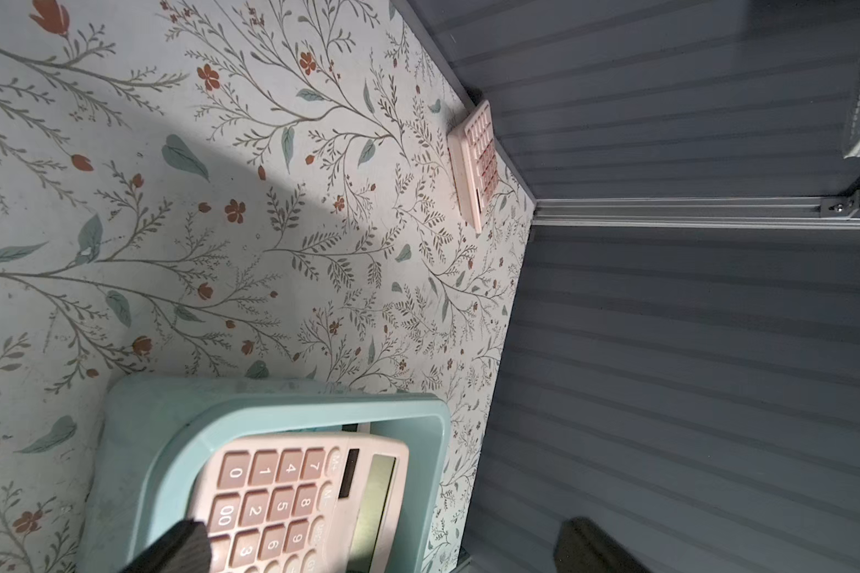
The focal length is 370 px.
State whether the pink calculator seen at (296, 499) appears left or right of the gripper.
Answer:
left
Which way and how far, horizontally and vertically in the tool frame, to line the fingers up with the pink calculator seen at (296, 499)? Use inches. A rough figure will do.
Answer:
left by 2, down by 4
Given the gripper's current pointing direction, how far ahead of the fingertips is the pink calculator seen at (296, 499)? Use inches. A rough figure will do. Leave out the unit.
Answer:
4
